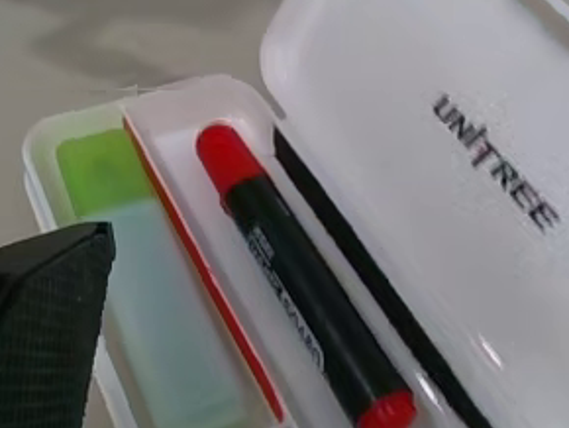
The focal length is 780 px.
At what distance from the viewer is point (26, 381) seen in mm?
74

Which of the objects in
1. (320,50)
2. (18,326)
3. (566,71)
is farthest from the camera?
(320,50)

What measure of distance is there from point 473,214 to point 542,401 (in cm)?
5.3

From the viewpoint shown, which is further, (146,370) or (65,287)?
(146,370)

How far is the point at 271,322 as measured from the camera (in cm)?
24.5

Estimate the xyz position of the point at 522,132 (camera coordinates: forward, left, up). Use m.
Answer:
(0.199, -0.062, 0.021)

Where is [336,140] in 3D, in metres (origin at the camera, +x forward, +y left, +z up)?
(0.252, -0.017, 0.024)

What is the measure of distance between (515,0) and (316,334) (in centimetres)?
10.8

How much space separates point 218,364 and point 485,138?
0.099 m

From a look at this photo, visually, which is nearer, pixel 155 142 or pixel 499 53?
pixel 499 53

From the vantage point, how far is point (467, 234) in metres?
0.215

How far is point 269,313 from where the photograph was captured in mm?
247

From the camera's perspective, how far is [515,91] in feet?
0.655

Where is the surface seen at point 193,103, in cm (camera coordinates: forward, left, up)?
(29.2, 3.4, 4.2)

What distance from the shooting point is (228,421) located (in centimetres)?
21.7

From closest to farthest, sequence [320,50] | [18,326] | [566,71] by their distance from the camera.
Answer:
1. [18,326]
2. [566,71]
3. [320,50]

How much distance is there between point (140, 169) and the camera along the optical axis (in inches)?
10.69

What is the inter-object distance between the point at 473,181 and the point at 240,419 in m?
0.092

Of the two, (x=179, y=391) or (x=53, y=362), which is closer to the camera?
(x=53, y=362)

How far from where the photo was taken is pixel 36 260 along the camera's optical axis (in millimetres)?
80

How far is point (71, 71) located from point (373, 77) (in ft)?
0.476

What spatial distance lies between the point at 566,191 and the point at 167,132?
150mm

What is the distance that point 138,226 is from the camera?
0.840 feet
